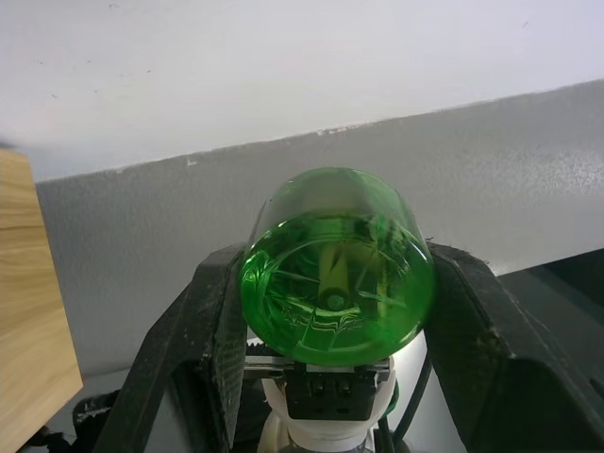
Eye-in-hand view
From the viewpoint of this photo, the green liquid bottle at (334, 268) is 0.079 m away.
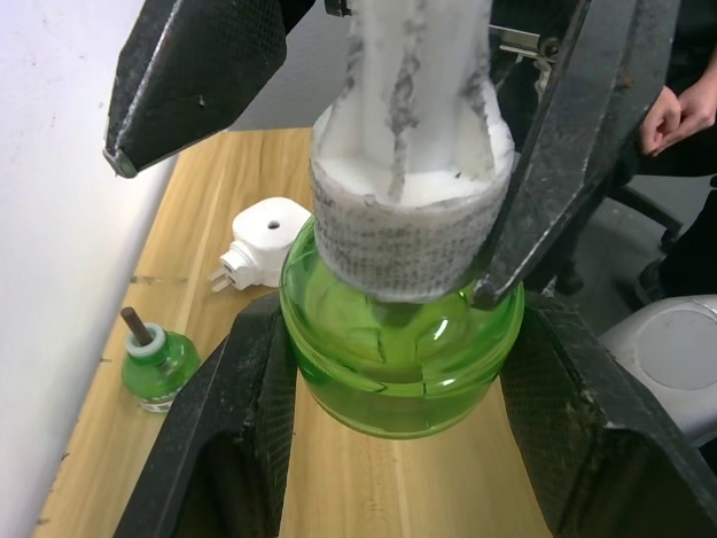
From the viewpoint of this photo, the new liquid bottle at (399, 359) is 0.067 m away.
